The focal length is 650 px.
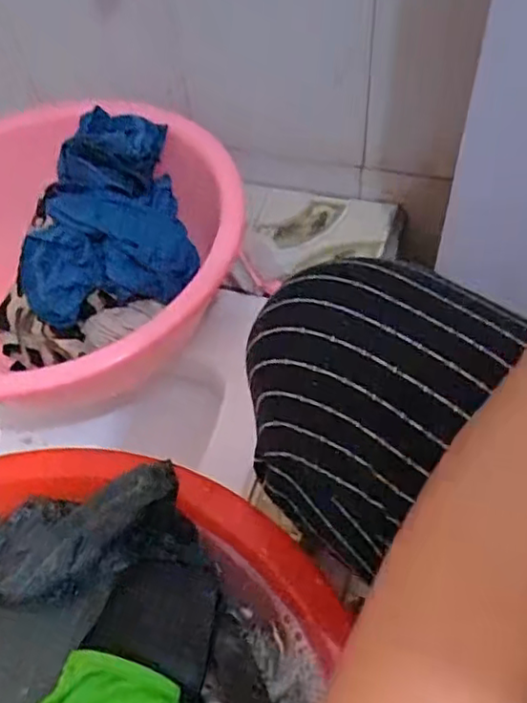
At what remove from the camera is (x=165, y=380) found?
0.682m

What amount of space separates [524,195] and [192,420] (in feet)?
1.303

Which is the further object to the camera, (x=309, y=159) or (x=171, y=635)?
(x=309, y=159)

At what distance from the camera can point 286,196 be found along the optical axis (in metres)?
0.796

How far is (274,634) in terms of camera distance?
396 millimetres

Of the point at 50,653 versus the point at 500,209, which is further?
the point at 500,209

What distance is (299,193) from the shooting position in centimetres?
78.7

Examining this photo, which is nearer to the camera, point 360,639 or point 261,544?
point 360,639

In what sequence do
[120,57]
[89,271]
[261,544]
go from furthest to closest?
[120,57] > [89,271] > [261,544]

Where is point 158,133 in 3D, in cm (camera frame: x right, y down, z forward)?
(-10.8, -22.2, 66.8)

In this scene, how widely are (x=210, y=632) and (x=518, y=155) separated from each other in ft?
1.142

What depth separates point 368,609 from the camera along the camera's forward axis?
0.743 feet

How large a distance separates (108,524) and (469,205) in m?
0.336

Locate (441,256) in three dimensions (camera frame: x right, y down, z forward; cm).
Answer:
(14.9, -7.9, 55.3)

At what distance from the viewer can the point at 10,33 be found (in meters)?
0.741

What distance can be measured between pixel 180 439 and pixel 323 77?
0.402m

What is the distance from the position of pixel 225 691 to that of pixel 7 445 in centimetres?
44.1

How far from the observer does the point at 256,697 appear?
37.8 centimetres

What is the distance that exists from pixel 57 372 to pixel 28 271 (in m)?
0.141

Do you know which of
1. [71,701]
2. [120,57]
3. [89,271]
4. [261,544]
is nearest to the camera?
[71,701]

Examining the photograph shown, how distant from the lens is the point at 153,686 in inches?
14.34

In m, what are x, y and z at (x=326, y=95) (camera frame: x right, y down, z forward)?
(0.065, -0.264, 0.681)

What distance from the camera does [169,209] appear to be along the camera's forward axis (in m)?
0.674
